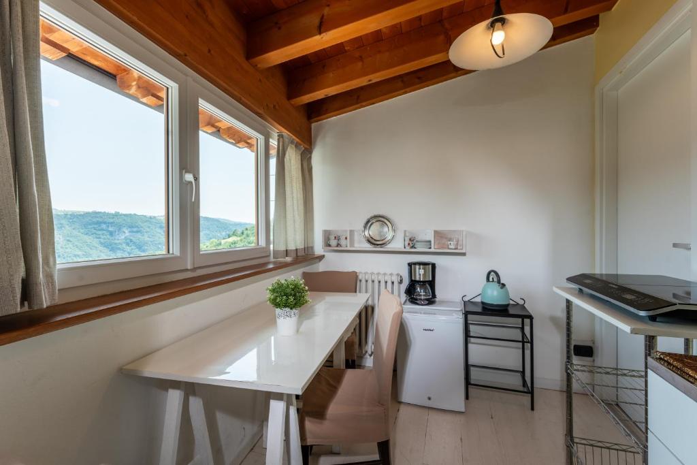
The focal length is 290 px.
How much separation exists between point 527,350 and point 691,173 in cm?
161

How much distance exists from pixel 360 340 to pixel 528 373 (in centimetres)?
135

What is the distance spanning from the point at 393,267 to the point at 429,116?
1.36 metres

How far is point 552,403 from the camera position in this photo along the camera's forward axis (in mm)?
2111

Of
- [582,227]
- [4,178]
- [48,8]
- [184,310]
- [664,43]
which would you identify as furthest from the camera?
[582,227]

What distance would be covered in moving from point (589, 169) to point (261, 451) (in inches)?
115

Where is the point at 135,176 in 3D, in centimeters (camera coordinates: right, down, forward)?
(-91, -24, 125)

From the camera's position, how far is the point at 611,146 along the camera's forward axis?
2.05 m

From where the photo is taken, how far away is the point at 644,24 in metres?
1.62

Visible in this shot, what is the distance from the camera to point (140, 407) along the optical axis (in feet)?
3.50

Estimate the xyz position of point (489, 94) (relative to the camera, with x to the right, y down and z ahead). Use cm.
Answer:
(117, -114, 241)

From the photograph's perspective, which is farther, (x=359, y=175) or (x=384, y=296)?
(x=359, y=175)

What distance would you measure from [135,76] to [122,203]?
1.81 feet

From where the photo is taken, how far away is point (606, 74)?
2.01 meters

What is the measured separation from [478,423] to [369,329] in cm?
102

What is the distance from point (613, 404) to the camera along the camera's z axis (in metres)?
2.04

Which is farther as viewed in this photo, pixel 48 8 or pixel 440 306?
pixel 440 306

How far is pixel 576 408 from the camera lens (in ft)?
6.72

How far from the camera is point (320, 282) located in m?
2.44

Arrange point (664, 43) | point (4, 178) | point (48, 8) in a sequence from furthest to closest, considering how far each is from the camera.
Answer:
point (664, 43) > point (48, 8) > point (4, 178)

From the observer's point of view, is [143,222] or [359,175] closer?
[143,222]

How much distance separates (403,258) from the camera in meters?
2.57

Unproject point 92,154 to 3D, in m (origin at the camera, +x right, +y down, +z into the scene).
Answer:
(-0.94, -0.28, 1.06)
